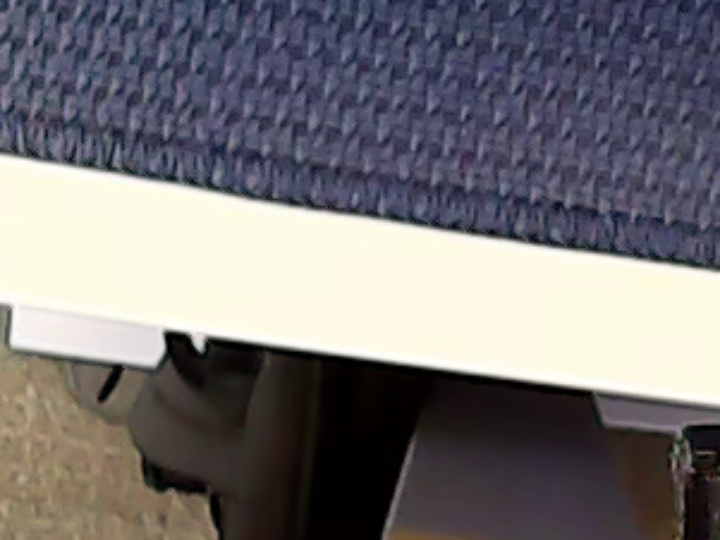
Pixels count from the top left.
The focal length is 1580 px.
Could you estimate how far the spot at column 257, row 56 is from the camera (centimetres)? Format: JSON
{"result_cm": 24.5}
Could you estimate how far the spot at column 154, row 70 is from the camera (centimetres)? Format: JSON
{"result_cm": 24.6}
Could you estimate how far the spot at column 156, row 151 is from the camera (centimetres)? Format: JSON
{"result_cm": 25.0}
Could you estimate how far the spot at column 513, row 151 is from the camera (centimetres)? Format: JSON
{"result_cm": 24.4}
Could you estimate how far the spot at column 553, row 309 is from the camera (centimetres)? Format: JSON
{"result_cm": 26.0}
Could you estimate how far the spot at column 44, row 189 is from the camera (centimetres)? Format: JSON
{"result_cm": 26.0}
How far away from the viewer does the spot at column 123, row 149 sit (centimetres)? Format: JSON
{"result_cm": 25.0}
